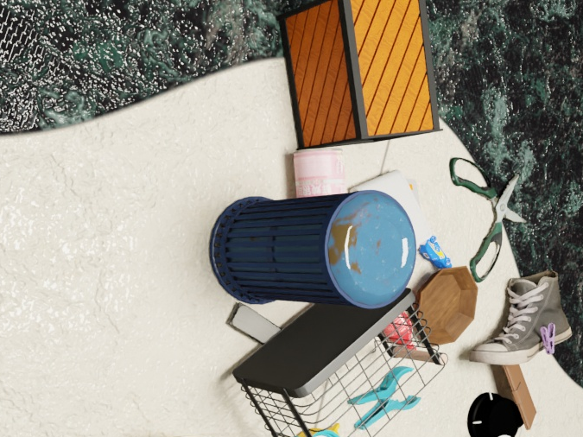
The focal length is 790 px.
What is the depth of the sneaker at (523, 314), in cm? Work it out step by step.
Edge pixels: (556, 273), (471, 360)
True size parallel to the image plane ≈ 20.1 cm
Size in the image = sqrt((556 - 471)^2 + (360 - 273)^2) = 122 px
Distance = focal length * true size / size in the image = 790 * 20.1 / 122 = 130.2 cm
